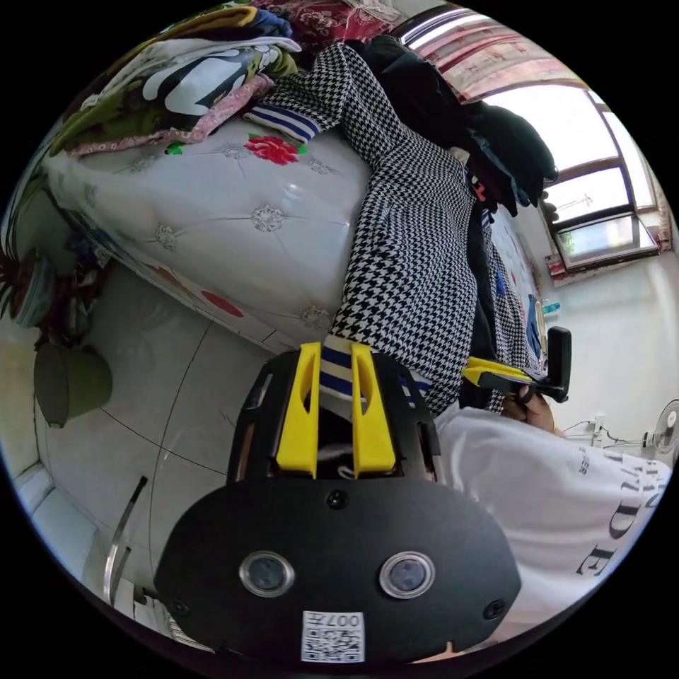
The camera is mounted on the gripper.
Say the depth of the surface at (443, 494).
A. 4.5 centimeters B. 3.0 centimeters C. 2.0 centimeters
A
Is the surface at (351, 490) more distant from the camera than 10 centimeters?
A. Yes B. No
B
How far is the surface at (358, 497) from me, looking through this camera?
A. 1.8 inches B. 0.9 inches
A
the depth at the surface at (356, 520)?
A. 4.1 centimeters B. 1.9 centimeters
A
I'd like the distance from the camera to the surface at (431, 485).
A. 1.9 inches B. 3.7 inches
A
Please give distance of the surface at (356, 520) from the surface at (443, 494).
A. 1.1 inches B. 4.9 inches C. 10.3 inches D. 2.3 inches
A
